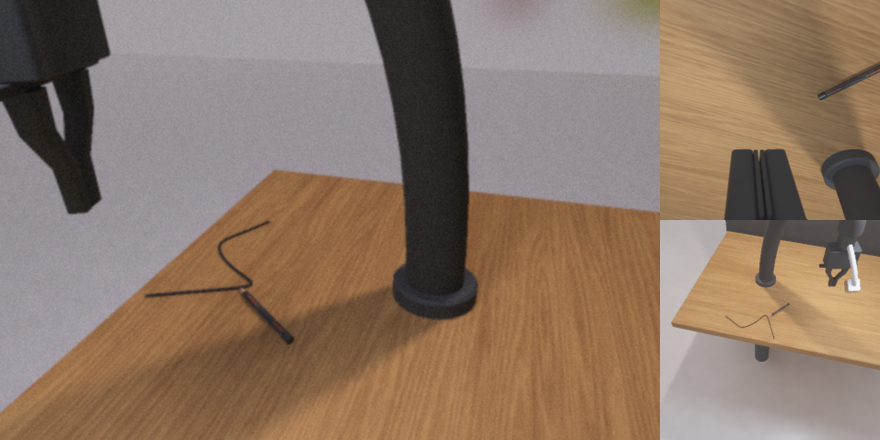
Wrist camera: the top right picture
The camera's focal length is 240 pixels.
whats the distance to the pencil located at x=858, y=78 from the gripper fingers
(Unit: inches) 9.7
